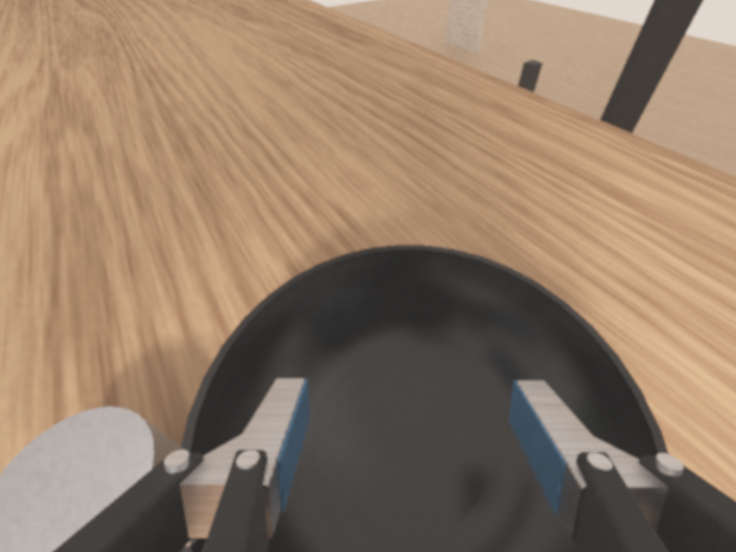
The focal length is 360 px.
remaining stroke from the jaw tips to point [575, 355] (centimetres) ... 3
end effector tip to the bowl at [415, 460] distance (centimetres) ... 4
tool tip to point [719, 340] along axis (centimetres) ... 7
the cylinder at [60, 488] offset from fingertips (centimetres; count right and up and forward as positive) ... -11, -2, -1
